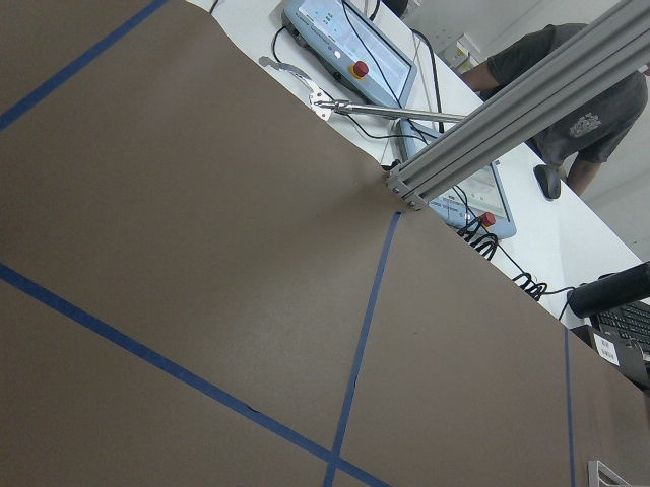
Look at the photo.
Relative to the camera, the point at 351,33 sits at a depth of 94.8 cm.
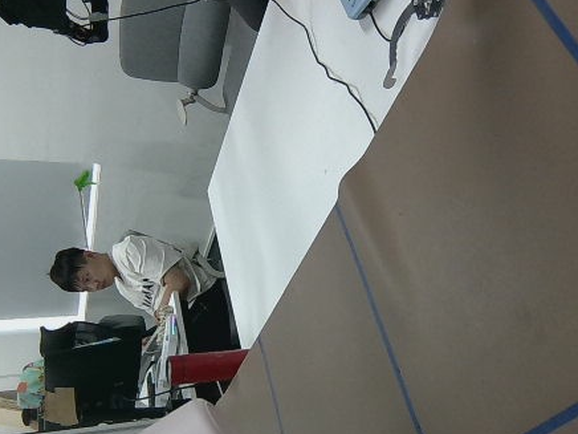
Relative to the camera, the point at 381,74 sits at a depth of 95.5 cm.
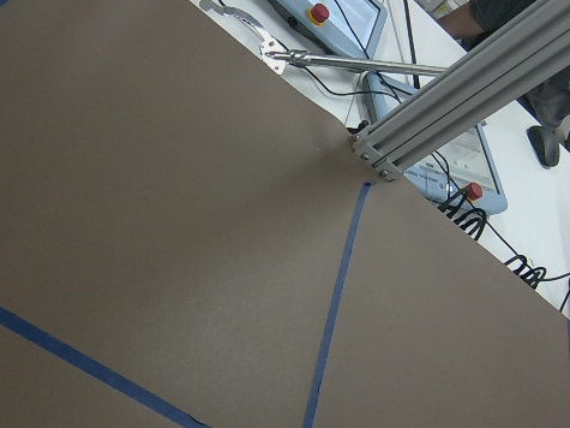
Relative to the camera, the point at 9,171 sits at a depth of 39.9 cm.
